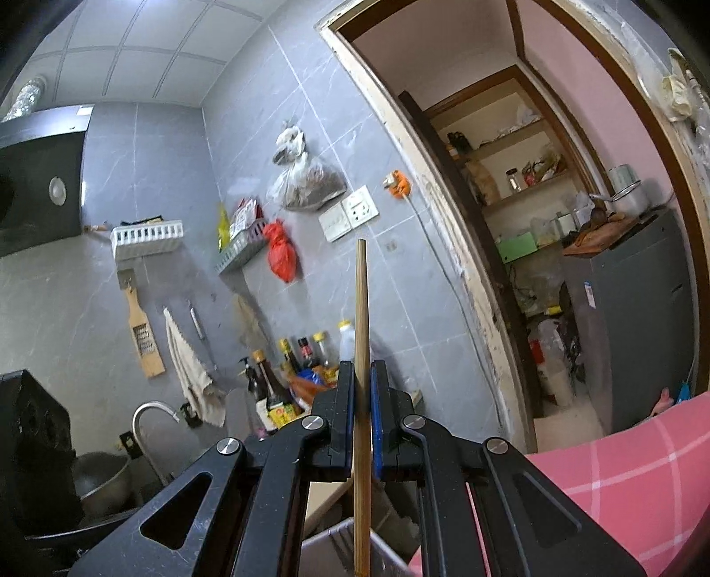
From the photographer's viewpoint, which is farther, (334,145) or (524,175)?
(524,175)

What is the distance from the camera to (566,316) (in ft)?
3.927

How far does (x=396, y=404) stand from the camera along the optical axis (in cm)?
9.1

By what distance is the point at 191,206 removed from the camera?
89.6 cm

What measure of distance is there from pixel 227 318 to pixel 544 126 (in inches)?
84.24

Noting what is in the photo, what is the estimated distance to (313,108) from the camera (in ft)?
2.208

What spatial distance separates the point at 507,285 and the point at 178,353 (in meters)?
1.457

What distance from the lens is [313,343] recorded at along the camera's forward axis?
33.51 inches

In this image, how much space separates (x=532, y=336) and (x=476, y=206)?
2.489 feet

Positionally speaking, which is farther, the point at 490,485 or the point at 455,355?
the point at 455,355

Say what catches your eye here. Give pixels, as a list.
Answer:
- wooden chopsticks [362,311]

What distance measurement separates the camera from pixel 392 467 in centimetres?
6.6

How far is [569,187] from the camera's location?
1.287m

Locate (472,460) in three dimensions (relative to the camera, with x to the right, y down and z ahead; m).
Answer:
(0.033, 0.047, 0.063)

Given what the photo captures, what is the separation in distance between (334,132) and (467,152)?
130.8cm

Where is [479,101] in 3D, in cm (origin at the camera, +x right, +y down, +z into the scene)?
(85.6, -138.3, 139.7)

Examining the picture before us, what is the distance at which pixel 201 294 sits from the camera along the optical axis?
84.6 cm

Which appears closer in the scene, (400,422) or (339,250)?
(400,422)
